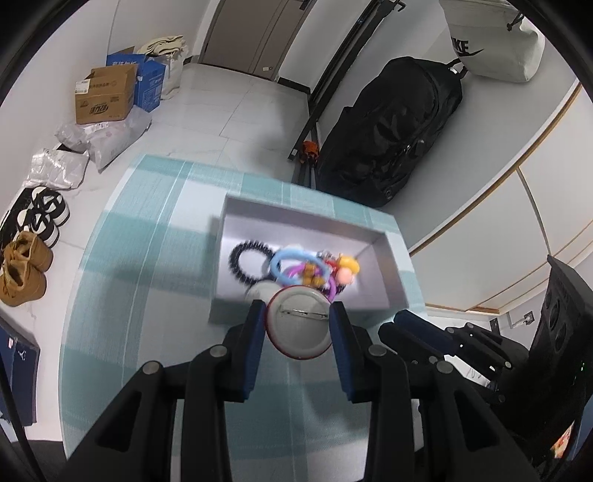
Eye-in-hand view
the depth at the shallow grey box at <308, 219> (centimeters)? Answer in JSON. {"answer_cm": 22.4}
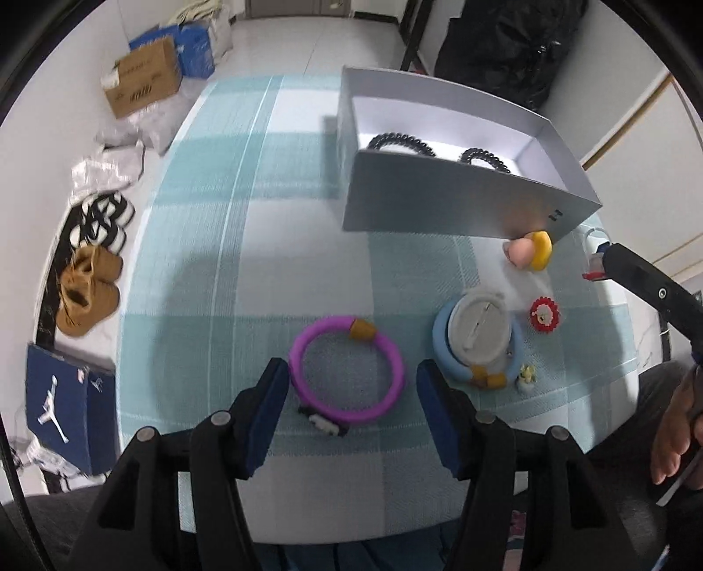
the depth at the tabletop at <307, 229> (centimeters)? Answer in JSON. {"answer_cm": 15.2}
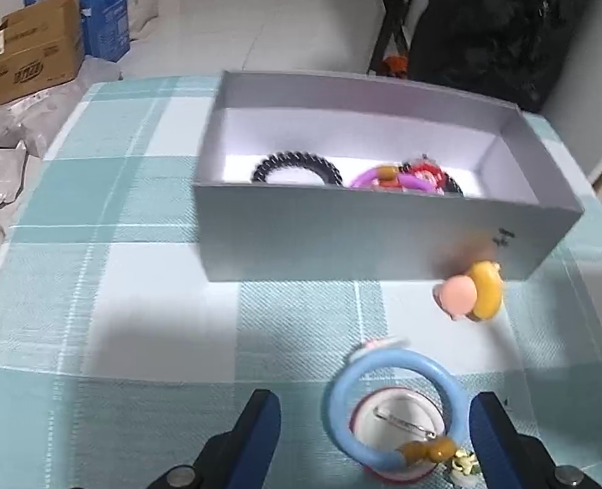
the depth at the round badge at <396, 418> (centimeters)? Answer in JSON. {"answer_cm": 14.7}
